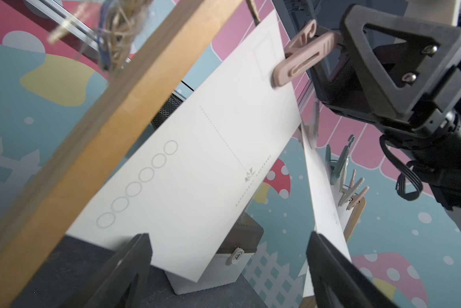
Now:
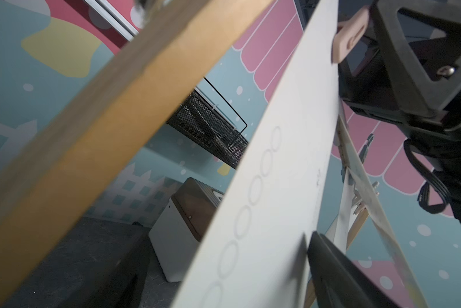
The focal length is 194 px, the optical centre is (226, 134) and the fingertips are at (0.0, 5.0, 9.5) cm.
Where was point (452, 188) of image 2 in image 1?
[424, 175]
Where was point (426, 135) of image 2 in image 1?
[397, 132]
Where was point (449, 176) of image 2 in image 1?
[420, 164]
